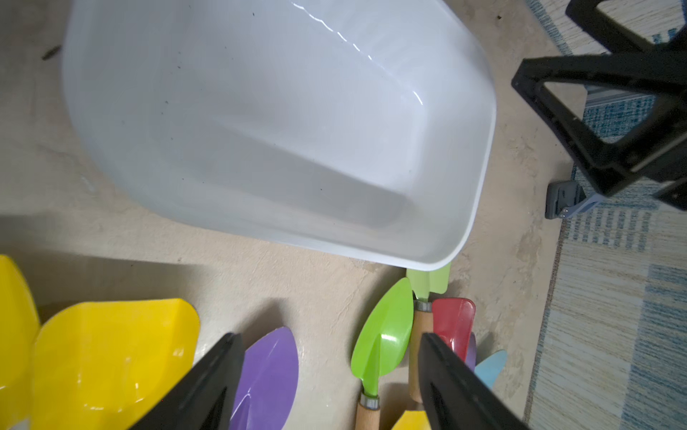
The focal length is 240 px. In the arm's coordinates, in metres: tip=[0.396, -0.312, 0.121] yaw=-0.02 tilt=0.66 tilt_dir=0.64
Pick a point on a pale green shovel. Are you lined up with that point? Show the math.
Pale green shovel: pixel (428, 282)
Where the gripper would land if lowered straight down: (264, 272)
Offset right in the image ≈ 0.183 m
Offset up in the image ≈ -0.043 m
Image right, in the arm's axes = (cos(yaw), sin(yaw)) = (cos(-0.02), sin(-0.02)) = (1.000, -0.020)
Image up, in the arm's axes = (-sin(yaw), cos(yaw)) = (0.020, 1.000)
Move = offset right × image right + offset up × image up = 0.183 × (1.000, -0.020) + (-0.043) × (0.020, 1.000) = (0.182, -0.047) m
New position = tip + move = (0.396, -0.312) + (0.182, -0.047) = (0.578, -0.359) m
Distance to move = √(0.182² + (-0.047)²) = 0.188 m
Lined up (within 0.02 m)? 0.188 ≥ 0.02, so no
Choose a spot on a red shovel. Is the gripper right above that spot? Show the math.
Red shovel: pixel (454, 311)
Where the gripper would land if lowered straight down: (264, 272)
Offset right in the image ≈ 0.214 m
Offset up in the image ≈ -0.077 m
Image right, in the arm's axes = (cos(yaw), sin(yaw)) = (cos(-0.02), sin(-0.02)) = (1.000, -0.020)
Image up, in the arm's axes = (-sin(yaw), cos(yaw)) = (0.020, 1.000)
Move = offset right × image right + offset up × image up = 0.214 × (1.000, -0.020) + (-0.077) × (0.020, 1.000) = (0.212, -0.081) m
New position = tip + move = (0.396, -0.312) + (0.212, -0.081) = (0.608, -0.393) m
Distance to move = √(0.212² + (-0.081)²) = 0.227 m
Lined up (within 0.02 m)? 0.227 ≥ 0.02, so no
